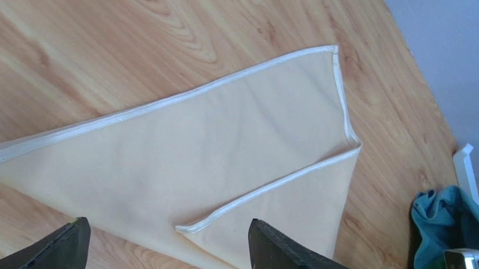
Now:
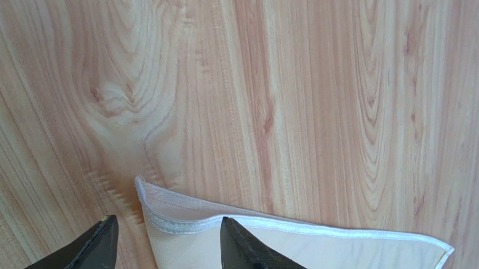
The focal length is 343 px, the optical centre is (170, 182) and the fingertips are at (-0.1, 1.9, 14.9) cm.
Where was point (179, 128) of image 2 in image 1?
out of view
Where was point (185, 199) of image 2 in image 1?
[10, 143]
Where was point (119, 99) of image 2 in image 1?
out of view
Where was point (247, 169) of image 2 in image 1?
[50, 99]
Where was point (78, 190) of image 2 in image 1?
out of view
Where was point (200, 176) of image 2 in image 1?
[11, 124]
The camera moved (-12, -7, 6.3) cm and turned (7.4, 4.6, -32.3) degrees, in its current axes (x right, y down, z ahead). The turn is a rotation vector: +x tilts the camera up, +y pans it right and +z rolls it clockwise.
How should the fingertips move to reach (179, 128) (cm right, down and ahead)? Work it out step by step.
Same point in image 1: out of view, so can't triangulate
Estimated depth ≈ 17.2 cm
Right of the camera = (x − centre x) × depth ÷ focal length = (179 − 170) × 17.2 ÷ 343 = 0.5 cm
Down from the camera = (y − centre y) × depth ÷ focal length = (128 − 182) × 17.2 ÷ 343 = -2.7 cm
Offset = (right, down, depth) − fingertips = (0.5, -2.7, 17.2) − (-0.1, 1.9, 14.9) = (0.6, -4.6, 2.3) cm
Would the fingertips close on that exact spot? no
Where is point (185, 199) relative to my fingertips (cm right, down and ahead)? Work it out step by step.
Same point in image 1: (10, 143)
Lens distortion: small
Without the rotation = (10, 143) rotated by (-7.4, -4.6, 32.3) degrees = (16, 96)
Disparity in x = 16 − 185 = -169 px
Pixels from centre = 16 − 170 = -154 px
Depth = (focal length × move right − pixels from centre × move ahead) ÷ disparity = (343 × (-12) − (-154) × 6.3) ÷ (-169) = (-4116 − (-970.2)) ÷ (-169) = -3145.8 ÷ (-169) = 18.6 cm
Right of the camera = (x − centre x) × depth ÷ focal length = (185 − 170) × 18.6 ÷ 343 = 0.8 cm
Down from the camera = (y − centre y) × depth ÷ focal length = (199 − 182) × 18.6 ÷ 343 = 0.9 cm
Offset = (right, down, depth) − fingertips = (0.8, 0.9, 18.6) − (-0.1, 1.9, 14.9) = (0.9, -1.0, 3.7) cm
Would the fingertips close on that exact spot? no
